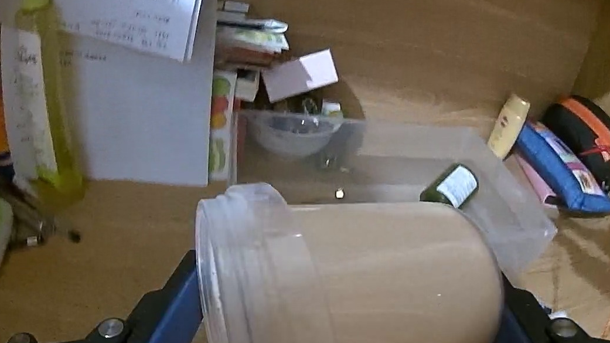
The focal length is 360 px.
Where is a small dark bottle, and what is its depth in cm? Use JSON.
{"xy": [450, 186], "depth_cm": 33.0}
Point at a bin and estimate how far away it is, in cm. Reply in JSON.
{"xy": [509, 212], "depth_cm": 31.3}
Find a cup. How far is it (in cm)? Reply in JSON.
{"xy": [339, 323], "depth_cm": 6.5}
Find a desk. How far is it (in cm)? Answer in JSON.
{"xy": [105, 235], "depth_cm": 24.6}
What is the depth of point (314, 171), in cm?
38.3
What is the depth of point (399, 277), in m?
0.075
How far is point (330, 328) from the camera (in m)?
0.064
